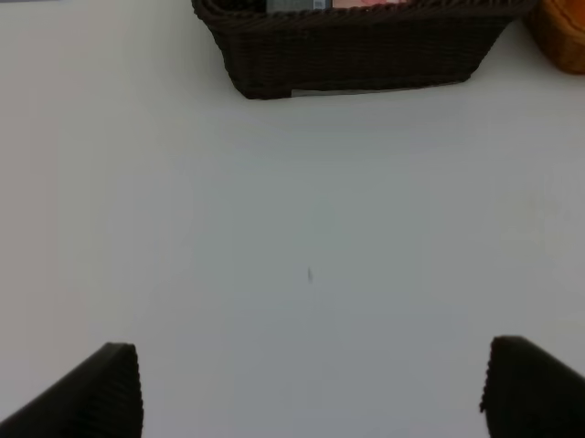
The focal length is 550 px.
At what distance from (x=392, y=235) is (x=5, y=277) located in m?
0.29

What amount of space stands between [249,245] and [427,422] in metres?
0.18

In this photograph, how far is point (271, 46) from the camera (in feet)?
1.53

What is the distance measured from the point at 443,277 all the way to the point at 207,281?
179mm

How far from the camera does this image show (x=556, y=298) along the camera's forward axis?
16.41 inches

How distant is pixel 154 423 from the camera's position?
1.153ft

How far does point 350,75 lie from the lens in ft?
1.69

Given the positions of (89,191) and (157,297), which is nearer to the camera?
(157,297)

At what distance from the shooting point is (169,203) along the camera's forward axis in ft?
1.49

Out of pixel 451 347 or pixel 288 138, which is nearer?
pixel 451 347

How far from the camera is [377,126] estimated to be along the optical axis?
515 mm

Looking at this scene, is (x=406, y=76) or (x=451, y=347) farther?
(x=406, y=76)

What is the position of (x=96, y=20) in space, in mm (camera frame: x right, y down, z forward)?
(-210, -212, 585)

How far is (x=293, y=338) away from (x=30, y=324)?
182 mm

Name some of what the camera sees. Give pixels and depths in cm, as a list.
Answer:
- dark basket (356, 56): 49.3 cm
- orange-tan basket (562, 42): 54.4 cm

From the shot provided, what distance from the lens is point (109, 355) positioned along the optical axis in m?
0.11

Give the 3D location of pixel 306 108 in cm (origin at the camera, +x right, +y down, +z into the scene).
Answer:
(0.9, -10.9, 52.5)

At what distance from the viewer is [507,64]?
1.888ft
